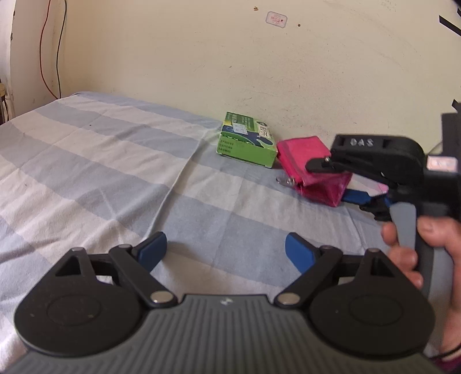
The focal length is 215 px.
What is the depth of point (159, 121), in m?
0.339
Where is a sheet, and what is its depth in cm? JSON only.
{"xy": [178, 178], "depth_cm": 22.4}
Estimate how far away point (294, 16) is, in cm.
26.5
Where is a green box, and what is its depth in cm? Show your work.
Position in the image: (248, 139)
Edges: (220, 131), (276, 147)
Apparent size = √((276 - 220)² + (147 - 131)²) = 58 px
Physical size ≈ 7.7 cm
Depth = focal length × physical size / apparent size = 215 × 7.7 / 58 = 28.5 cm
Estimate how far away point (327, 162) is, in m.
0.214
